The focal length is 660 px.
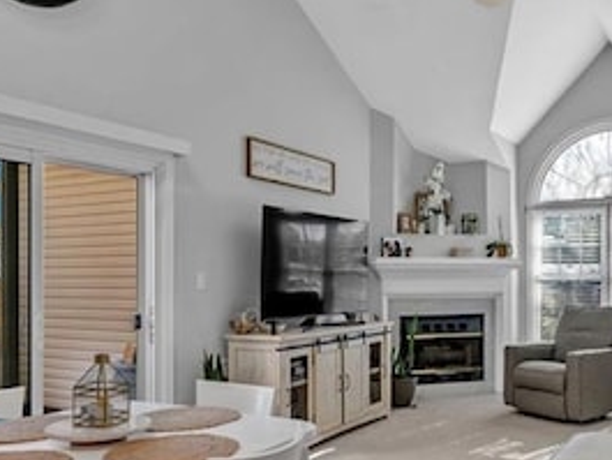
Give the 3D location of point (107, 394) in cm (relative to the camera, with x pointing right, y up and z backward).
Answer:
(-61, -53, -216)

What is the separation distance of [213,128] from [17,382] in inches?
78.8

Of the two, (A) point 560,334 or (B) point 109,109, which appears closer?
(B) point 109,109

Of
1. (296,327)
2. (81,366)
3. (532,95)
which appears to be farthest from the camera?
(532,95)

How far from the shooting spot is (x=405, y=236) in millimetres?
6475

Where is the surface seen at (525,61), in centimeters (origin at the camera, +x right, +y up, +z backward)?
(196, 148, -570)

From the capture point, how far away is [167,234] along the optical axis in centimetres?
426

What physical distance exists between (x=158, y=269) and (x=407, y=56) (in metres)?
2.82

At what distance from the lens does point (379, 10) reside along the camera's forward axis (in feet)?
17.3

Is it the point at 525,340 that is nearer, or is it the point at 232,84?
the point at 232,84

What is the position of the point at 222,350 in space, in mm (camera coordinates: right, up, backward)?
(-535, -835, -4575)

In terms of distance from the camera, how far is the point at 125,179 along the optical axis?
428 centimetres

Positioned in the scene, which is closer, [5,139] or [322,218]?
[5,139]

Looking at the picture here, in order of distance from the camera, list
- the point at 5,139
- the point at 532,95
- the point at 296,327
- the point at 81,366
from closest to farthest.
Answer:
the point at 5,139 → the point at 81,366 → the point at 296,327 → the point at 532,95

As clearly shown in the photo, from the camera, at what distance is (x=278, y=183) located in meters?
5.17

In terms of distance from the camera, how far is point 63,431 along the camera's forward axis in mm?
2145

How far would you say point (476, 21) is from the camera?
5099 mm

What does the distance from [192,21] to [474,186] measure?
11.6ft

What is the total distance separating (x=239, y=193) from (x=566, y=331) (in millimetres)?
3183

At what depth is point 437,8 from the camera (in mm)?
5112

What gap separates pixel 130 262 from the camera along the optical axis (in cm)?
425

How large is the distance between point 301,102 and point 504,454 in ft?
10.3

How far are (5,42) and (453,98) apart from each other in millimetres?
3726
